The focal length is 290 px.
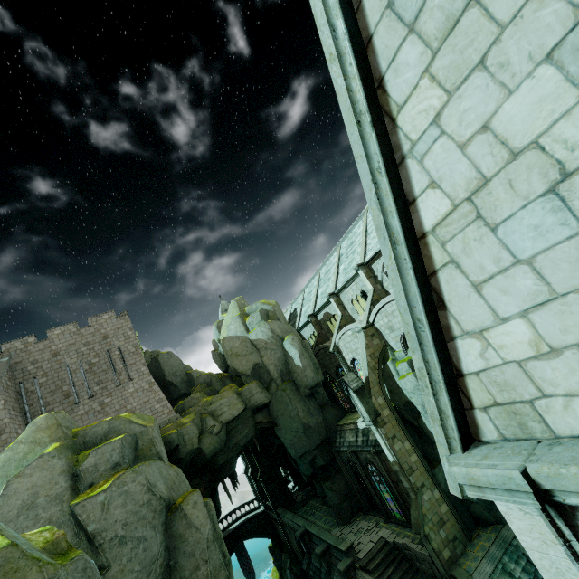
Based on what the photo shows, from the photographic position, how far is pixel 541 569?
2395mm

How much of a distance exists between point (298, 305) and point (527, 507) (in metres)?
44.4

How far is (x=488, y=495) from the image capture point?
2.57 meters

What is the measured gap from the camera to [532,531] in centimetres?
236

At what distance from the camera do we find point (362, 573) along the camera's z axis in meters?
20.2

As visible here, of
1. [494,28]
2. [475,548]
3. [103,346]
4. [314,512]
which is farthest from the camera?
[314,512]

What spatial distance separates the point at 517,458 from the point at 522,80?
2.83 meters

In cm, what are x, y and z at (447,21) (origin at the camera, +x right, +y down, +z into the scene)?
(114, -194, 210)

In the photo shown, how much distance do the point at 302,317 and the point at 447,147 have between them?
39984 millimetres

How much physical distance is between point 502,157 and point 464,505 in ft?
81.1

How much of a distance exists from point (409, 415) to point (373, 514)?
438 inches

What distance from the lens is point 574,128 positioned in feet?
5.73

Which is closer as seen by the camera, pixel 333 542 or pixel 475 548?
pixel 475 548

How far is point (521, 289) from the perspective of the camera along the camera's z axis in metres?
2.23

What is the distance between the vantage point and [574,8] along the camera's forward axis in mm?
1608

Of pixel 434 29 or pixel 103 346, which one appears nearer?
pixel 434 29

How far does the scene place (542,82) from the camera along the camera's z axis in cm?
180

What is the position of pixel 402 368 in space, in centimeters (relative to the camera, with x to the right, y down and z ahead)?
(829, 582, 2130)

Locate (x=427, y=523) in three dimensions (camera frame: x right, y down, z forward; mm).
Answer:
(8615, 14604, 18078)

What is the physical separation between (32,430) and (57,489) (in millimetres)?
4012

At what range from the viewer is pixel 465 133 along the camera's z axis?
222cm

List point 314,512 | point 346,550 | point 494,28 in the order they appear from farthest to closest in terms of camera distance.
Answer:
point 314,512, point 346,550, point 494,28

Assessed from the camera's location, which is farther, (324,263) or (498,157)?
(324,263)
